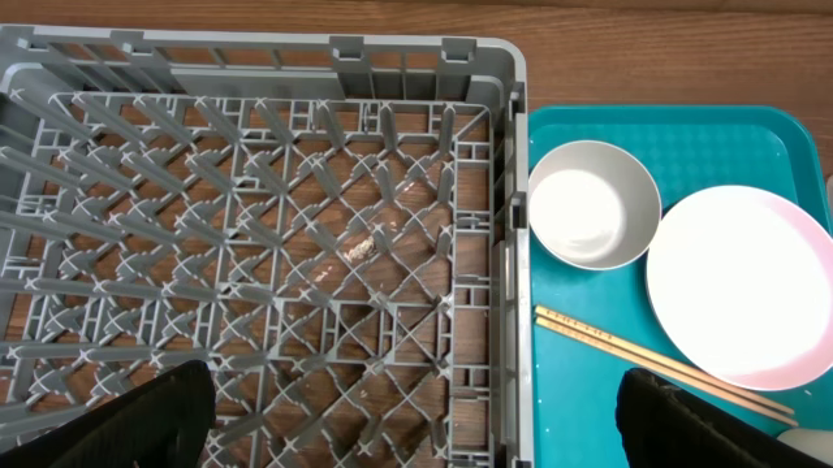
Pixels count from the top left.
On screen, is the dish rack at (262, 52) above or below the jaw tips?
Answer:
The dish rack at (262, 52) appears above the jaw tips in the photo.
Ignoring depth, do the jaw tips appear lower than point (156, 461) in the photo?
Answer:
No.
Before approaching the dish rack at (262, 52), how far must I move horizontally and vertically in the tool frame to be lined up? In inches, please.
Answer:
It's 5.7 inches to the left and 2.1 inches up.
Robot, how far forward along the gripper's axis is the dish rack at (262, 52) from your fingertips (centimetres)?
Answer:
35.5 centimetres or so.
